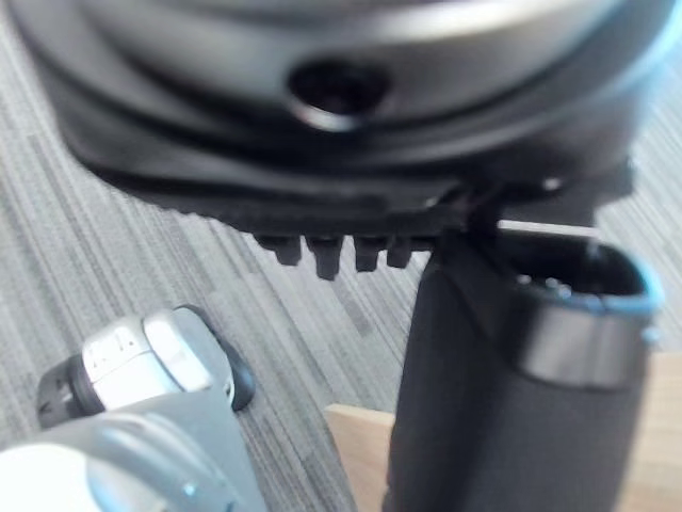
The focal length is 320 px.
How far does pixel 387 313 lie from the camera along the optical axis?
0.644 metres

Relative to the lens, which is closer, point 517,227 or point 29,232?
point 517,227

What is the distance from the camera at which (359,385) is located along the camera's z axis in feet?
1.918

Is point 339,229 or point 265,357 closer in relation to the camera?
point 339,229

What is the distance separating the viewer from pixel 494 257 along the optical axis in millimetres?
58

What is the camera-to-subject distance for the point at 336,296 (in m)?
0.620

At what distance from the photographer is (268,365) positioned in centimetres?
54.7

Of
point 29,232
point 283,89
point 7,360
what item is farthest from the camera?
point 29,232

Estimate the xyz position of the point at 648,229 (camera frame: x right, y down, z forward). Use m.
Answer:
(0.920, -0.158, 0.996)

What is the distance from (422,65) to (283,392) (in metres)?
0.563

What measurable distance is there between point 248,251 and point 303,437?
0.340 m

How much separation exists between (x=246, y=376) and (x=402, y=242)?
1.602 ft

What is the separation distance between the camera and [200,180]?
0.051m

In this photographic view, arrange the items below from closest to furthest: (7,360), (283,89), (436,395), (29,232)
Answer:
1. (283,89)
2. (436,395)
3. (7,360)
4. (29,232)

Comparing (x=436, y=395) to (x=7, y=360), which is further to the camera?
(x=7, y=360)

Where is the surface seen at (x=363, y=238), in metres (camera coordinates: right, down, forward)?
(0.002, -0.012, 0.097)

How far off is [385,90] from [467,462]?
63 millimetres

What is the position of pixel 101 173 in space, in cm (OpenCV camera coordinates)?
(-4.4, -1.8, 5.4)

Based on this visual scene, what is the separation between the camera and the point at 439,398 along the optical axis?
0.065 m

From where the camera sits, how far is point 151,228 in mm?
554

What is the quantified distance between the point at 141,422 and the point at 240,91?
0.698 ft

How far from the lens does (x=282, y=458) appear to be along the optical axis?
1.692 feet

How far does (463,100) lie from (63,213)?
0.680 meters
